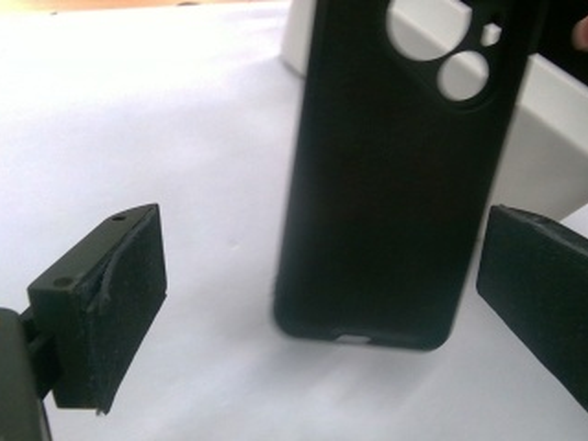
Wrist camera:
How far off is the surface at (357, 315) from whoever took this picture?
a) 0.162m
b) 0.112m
a

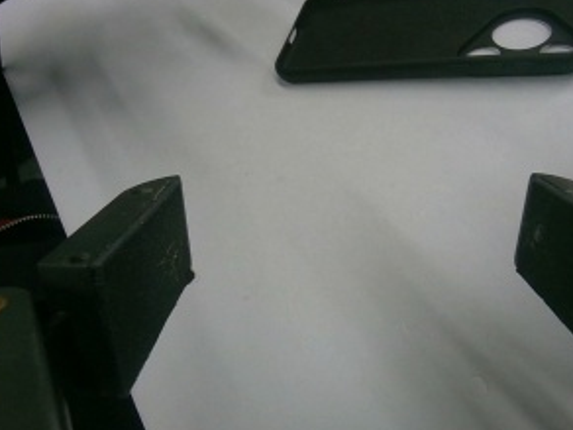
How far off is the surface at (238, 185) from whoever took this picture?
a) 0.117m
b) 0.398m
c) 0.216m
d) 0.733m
c

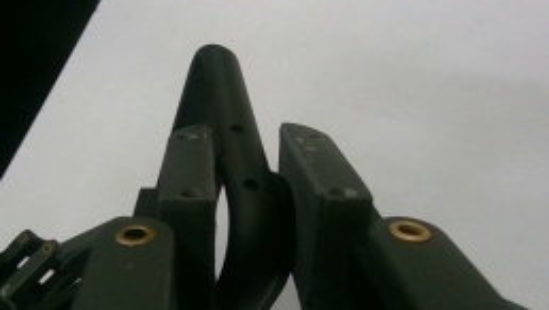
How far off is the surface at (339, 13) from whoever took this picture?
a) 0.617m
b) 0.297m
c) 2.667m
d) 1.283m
b

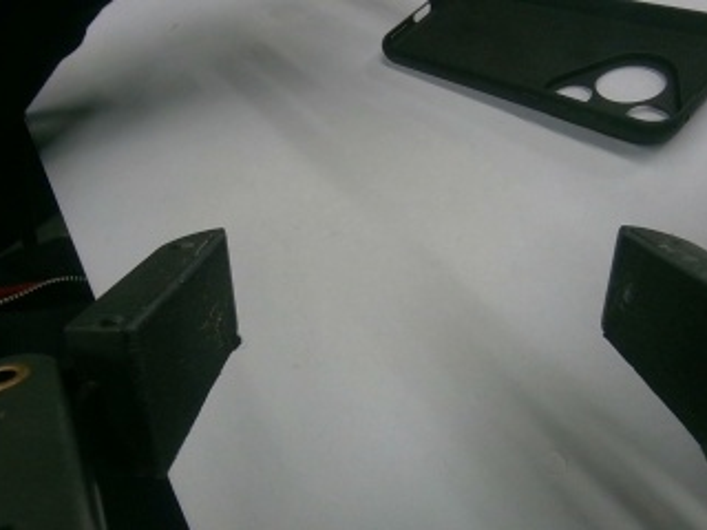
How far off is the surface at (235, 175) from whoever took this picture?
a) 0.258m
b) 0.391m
a

